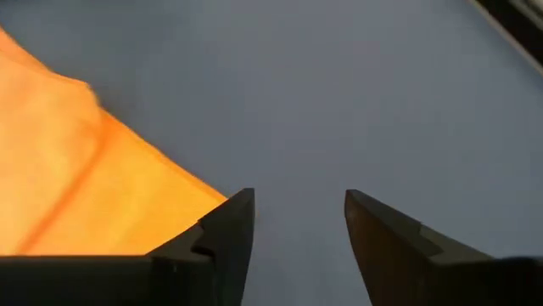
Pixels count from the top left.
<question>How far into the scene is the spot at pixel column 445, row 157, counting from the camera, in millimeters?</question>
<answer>about 197 millimeters</answer>
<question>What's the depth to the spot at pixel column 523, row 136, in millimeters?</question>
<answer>about 202 millimeters</answer>
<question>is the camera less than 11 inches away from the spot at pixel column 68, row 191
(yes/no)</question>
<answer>yes</answer>
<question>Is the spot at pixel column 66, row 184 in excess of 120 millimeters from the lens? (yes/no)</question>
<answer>yes</answer>
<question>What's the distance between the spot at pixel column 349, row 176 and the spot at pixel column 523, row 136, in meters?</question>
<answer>about 0.14 meters</answer>
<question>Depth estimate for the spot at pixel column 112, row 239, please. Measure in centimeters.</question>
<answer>about 18 centimeters</answer>
